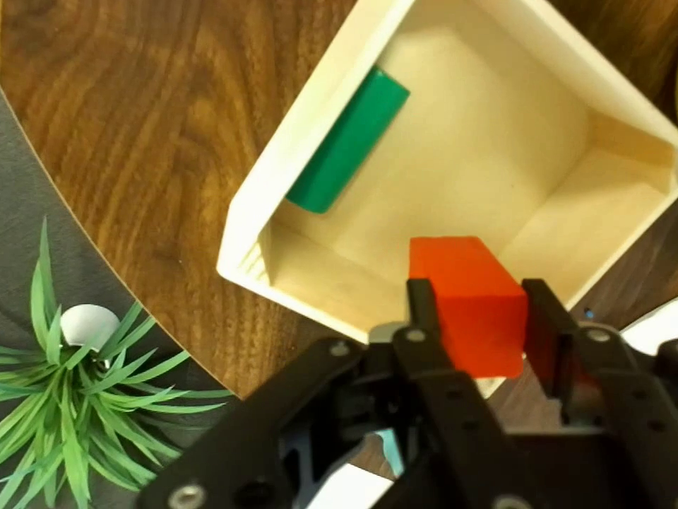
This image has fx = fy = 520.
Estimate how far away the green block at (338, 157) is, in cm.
19.7
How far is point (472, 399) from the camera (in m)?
0.10
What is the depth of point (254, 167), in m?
0.22
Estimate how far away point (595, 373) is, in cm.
10.4
